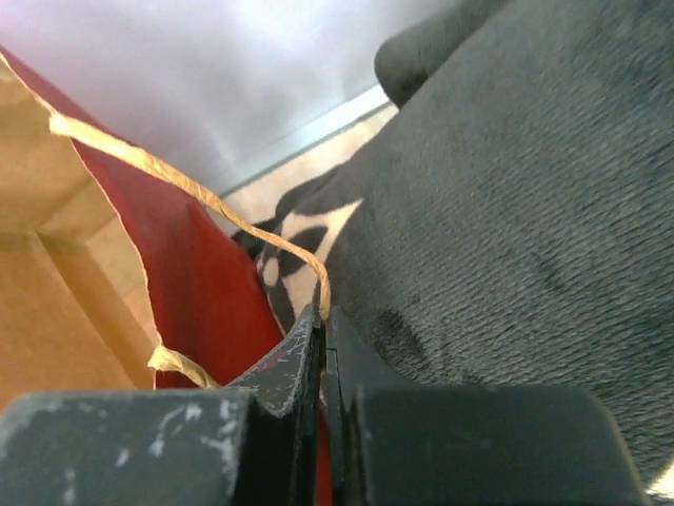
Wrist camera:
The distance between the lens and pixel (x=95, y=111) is 30 cm.
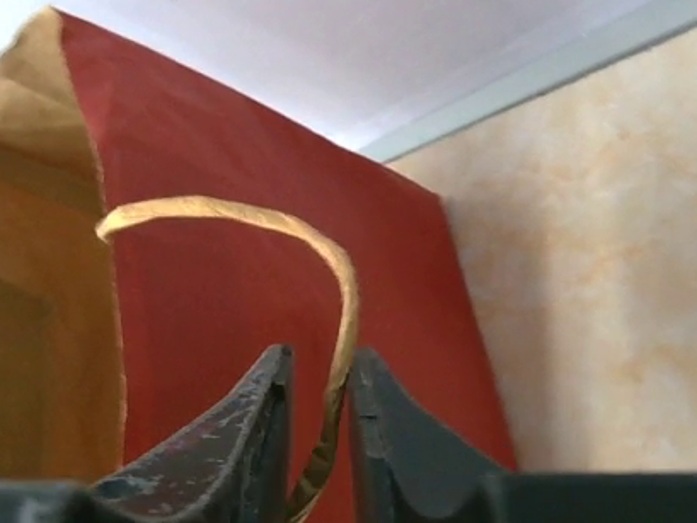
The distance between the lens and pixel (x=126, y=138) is 22 cm.
